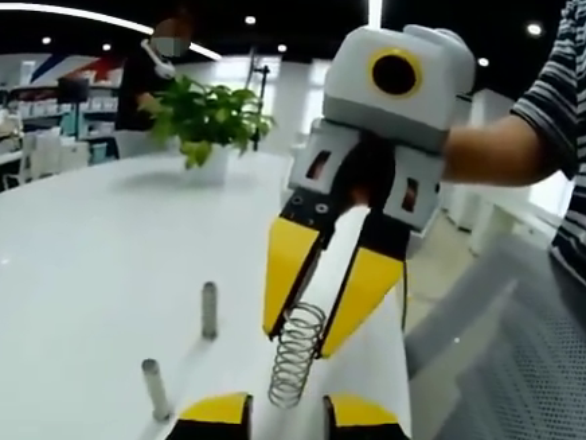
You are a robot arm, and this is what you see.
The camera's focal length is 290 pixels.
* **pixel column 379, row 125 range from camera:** 0.156m
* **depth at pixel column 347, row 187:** 0.154m
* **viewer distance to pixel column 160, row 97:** 0.755m
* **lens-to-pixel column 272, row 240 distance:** 0.117m
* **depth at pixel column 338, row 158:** 0.151m
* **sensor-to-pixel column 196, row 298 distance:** 0.300m
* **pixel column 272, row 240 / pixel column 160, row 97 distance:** 0.848m
